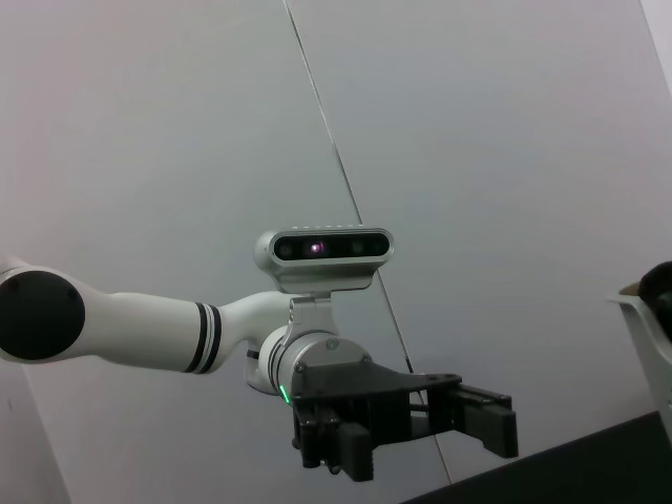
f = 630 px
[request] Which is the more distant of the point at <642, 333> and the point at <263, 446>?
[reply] I'd go with the point at <263, 446>.
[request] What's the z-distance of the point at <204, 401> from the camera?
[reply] It's about 70cm away.
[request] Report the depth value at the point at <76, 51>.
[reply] It's 69cm away.
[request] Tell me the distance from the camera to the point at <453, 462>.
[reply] The point at <453, 462> sits about 73cm away.
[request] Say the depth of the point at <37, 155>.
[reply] 68cm.
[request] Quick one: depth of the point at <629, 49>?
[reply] Roughly 76cm.
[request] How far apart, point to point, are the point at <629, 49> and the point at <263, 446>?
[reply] Around 63cm, point to point.
